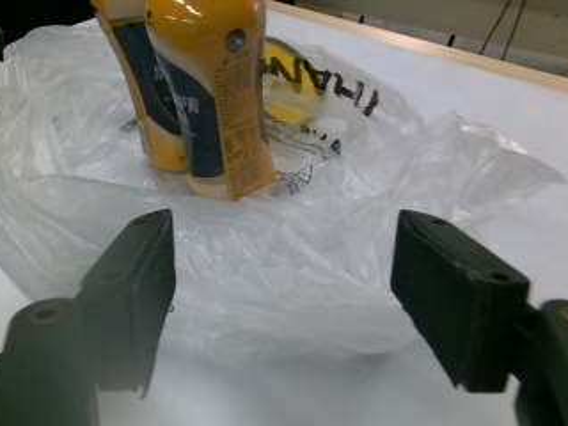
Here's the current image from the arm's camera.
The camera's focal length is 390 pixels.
Input: distance from camera to the spot at [412, 63]? Answer in a sentence.
Output: The spot at [412, 63] appears at a camera distance of 388 mm.
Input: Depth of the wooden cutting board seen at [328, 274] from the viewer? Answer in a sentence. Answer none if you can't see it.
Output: none
Input: Point to any bottles, then give the depth in millimeters. Answer none if you can't see it.
Output: [212, 98], 190 mm
Input: Checking: how far is the spot at [409, 260] from my camera right now? Answer in a sentence.
Output: The camera depth at the spot at [409, 260] is 97 mm.
